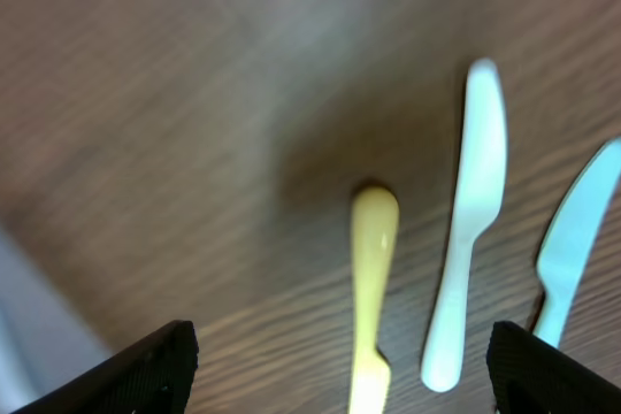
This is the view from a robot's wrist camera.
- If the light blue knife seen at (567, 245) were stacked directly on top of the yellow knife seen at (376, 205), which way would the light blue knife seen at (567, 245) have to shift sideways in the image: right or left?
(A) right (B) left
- (B)
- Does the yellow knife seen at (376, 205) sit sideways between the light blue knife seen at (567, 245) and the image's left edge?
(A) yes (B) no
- (A)
